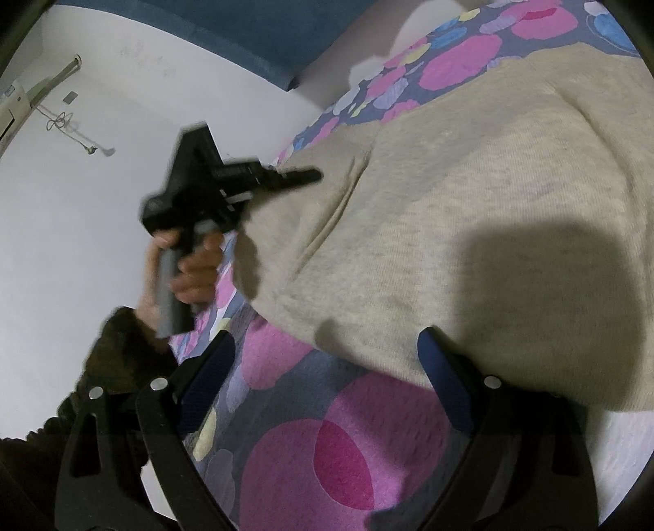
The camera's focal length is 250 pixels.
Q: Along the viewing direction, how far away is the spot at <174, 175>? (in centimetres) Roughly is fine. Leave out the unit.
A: 20
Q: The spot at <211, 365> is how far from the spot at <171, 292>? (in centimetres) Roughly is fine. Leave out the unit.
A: 13
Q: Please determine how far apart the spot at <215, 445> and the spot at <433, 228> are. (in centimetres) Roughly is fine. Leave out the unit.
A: 32
